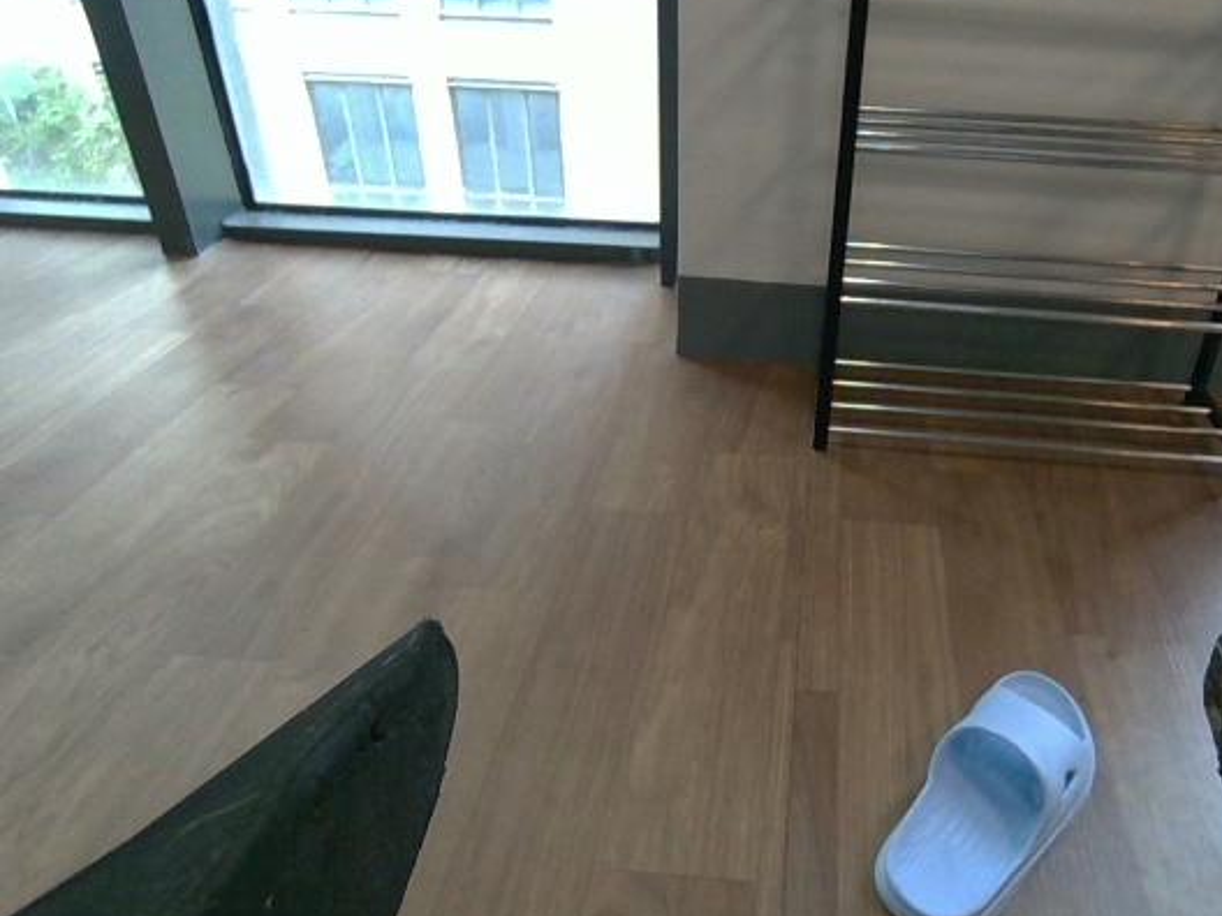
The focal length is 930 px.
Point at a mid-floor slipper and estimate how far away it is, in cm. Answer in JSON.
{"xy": [1010, 776], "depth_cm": 65.3}
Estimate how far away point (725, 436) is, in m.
1.117
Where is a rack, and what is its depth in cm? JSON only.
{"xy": [871, 401], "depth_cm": 120.4}
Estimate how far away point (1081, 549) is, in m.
0.928
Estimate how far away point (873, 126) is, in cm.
104.0
